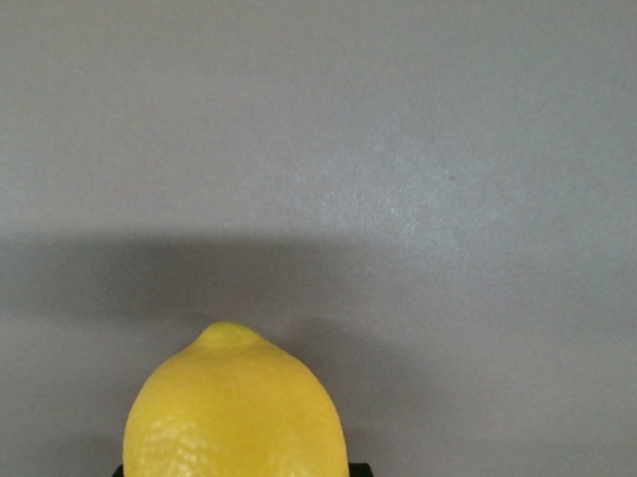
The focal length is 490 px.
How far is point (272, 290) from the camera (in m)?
0.171
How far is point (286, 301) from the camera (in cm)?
17.1
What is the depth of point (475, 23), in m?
0.155
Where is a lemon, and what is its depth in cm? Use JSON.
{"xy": [238, 473], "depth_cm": 11.7}
